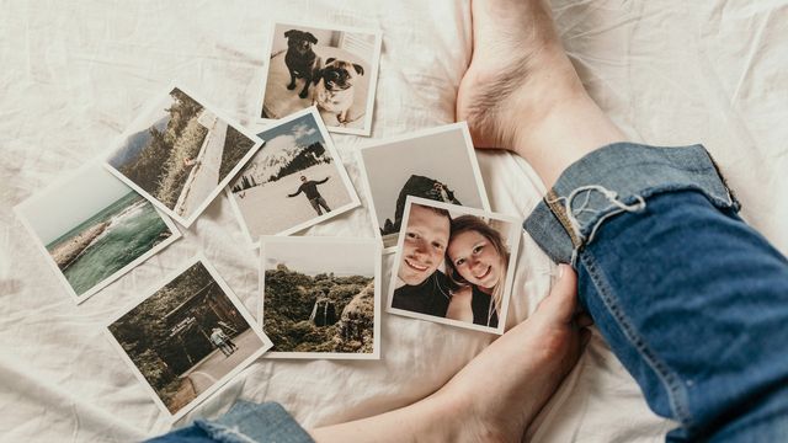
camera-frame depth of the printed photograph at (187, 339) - 74.6 centimetres
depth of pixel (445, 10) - 82.7 centimetres
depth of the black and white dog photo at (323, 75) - 80.9 centimetres
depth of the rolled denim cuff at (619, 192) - 69.2 centimetres
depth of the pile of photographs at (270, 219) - 76.8 centimetres
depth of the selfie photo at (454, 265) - 77.5 centimetres
